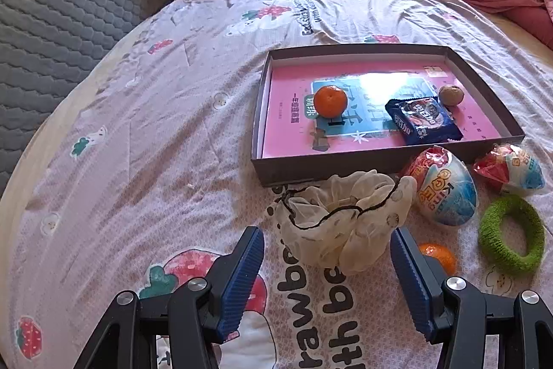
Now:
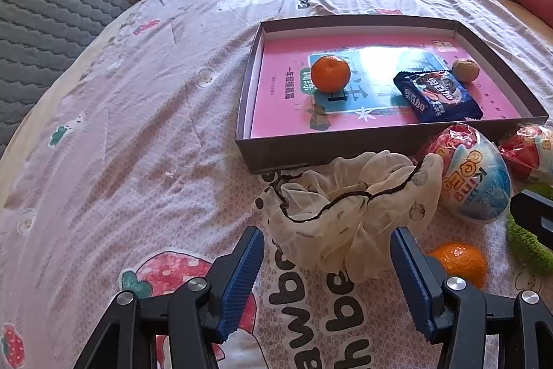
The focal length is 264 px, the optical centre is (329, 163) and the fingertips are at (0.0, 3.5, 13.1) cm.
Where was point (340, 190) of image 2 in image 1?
[336, 203]
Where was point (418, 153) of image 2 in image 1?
[401, 171]
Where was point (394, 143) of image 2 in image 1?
[382, 162]
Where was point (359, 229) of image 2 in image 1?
[351, 234]
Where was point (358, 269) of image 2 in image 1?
[349, 265]
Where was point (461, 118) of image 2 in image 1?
[442, 140]
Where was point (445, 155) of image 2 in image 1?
[420, 173]
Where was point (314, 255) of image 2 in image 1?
[315, 254]
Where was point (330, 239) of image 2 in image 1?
[328, 242]
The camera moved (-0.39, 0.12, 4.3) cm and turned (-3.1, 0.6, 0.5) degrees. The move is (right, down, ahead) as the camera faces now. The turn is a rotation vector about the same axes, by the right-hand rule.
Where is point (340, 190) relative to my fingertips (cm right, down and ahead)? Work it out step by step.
In image 1: (336, 203)
Lens distortion: small
With the camera's turn undone = (336, 203) rotated by (3.1, -0.6, -0.5) degrees = (333, 188)
Disparity in x = 333 - 340 = -7 px, too small to triangulate
Estimated depth ≈ 16.2 cm
Right of the camera = (x - centre x) × depth / focal length = (340 - 329) × 16.2 / 264 = 0.7 cm
Down from the camera = (y - centre y) × depth / focal length = (190 - 163) × 16.2 / 264 = 1.7 cm
Offset = (right, down, depth) - fingertips = (0.7, 1.7, 16.2) - (0.0, 3.5, 13.1) = (0.7, -1.8, 3.1) cm
Would the fingertips close on that exact spot? no
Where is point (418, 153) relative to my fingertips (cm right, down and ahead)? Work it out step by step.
In image 1: (401, 171)
Lens distortion: small
With the camera's turn undone = (401, 171) rotated by (3.1, -0.6, -0.5) degrees = (398, 156)
Disparity in x = 398 - 418 = -20 px
Pixels from centre = 398 - 329 = 69 px
Depth = (focal length × move right - pixels from centre × move ahead) / disparity = (264 × (-0.39) - 69 × 4.3) / (-20) = (-102.96 - 296.7) / (-20) = -399.66 / (-20) = 20.0 cm
Right of the camera ≈ 7.0 cm
Down from the camera ≈ -0.8 cm
Offset = (right, down, depth) - fingertips = (7.0, -0.8, 20.0) - (0.0, 3.5, 13.1) = (7.0, -4.3, 6.9) cm
Would the fingertips close on that exact spot? no
